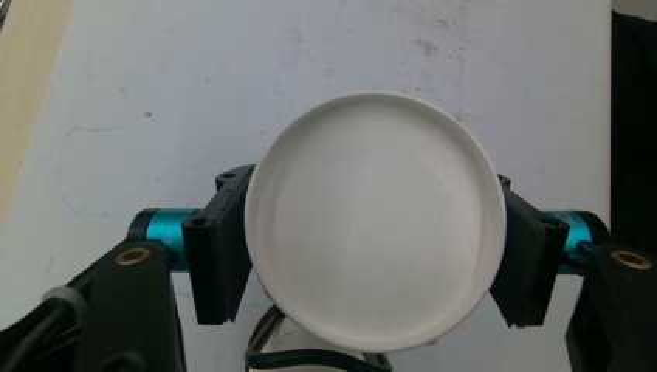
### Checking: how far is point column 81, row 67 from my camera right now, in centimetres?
29.4

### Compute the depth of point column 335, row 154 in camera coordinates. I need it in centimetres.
8.1

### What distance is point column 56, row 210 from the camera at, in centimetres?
27.0

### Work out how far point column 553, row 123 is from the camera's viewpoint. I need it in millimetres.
302

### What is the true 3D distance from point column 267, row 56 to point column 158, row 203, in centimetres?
15.8

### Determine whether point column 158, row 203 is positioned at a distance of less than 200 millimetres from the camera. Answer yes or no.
no

